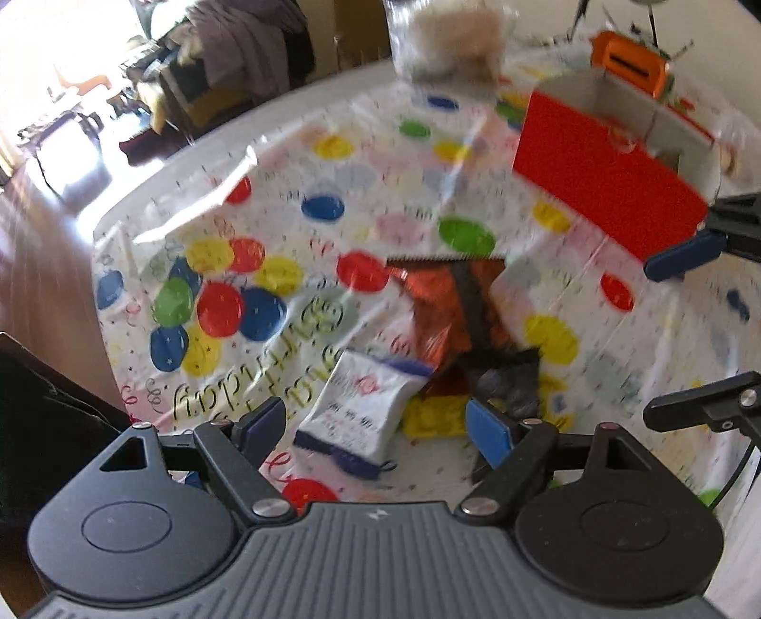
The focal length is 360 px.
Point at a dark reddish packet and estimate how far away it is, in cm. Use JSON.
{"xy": [455, 316], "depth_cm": 21.7}
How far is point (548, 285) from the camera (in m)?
0.283
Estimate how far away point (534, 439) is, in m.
0.089
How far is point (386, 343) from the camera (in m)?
0.260
